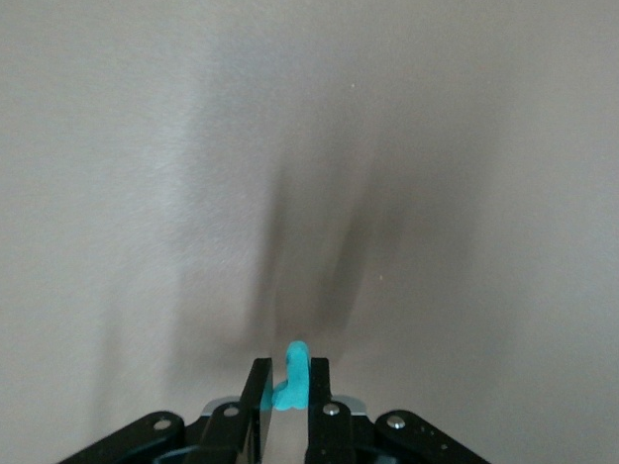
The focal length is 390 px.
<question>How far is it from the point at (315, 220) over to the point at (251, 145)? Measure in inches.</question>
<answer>They're about 1.6 in apart.</answer>
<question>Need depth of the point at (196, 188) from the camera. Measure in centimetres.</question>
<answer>About 16.1 cm from the camera.</answer>
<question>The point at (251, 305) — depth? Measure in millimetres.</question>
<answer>Estimated at 170 mm.</answer>
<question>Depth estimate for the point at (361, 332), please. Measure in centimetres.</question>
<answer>Somewhere near 17.6 cm.</answer>
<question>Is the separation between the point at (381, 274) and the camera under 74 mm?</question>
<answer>nope</answer>
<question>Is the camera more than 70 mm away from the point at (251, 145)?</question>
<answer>yep</answer>
